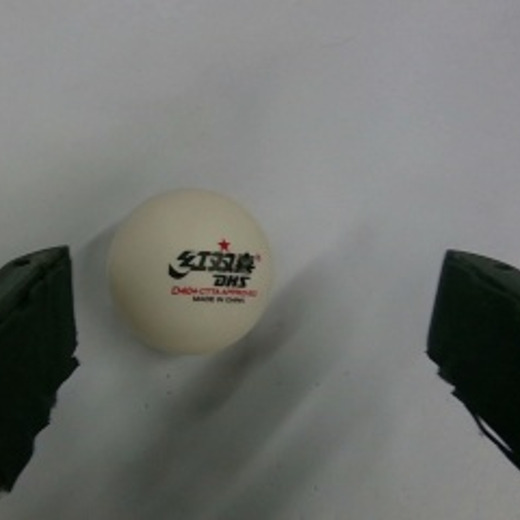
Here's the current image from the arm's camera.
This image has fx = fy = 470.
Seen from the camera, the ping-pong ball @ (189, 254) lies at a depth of 95 millimetres.
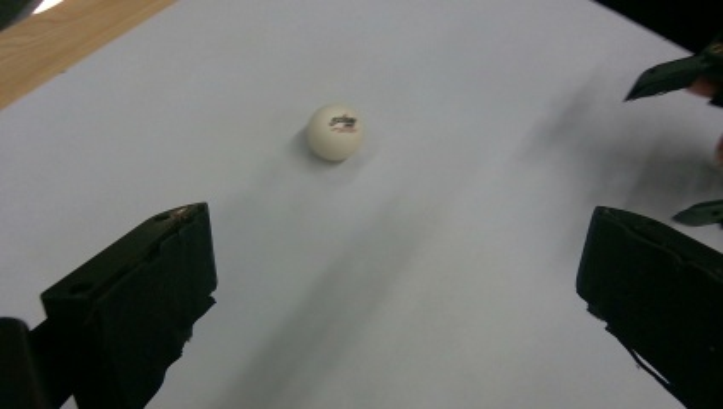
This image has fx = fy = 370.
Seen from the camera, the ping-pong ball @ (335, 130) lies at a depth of 249 millimetres.
